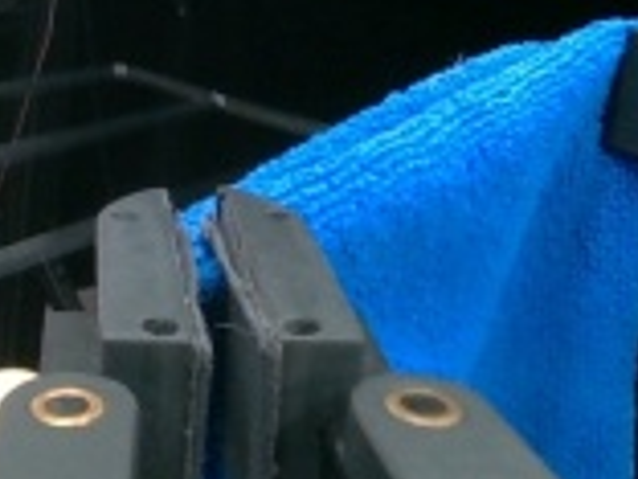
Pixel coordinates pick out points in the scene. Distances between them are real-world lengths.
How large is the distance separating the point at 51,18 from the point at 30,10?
0.04 meters

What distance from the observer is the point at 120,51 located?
142.2 cm

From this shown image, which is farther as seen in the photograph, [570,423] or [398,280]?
[570,423]

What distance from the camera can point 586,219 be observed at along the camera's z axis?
0.21 meters

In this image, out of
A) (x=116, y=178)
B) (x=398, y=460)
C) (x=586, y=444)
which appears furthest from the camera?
(x=116, y=178)

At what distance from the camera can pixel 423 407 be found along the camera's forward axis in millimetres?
79

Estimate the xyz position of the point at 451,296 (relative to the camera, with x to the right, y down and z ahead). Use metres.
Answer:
(0.024, 0.011, 0.179)

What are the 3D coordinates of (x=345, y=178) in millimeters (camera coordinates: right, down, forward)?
(3, -10, 142)

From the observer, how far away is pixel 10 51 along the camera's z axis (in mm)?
1332

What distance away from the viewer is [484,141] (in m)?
0.17

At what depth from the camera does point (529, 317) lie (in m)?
0.20

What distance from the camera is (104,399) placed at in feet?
0.24

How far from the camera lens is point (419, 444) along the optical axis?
0.238 ft

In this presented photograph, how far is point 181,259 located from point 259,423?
0.88 inches

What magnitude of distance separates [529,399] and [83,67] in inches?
50.55

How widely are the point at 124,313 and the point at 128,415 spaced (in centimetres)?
1.5

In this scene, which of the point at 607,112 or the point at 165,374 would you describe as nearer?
the point at 165,374

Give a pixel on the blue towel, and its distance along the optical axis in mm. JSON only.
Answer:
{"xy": [464, 259], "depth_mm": 179}
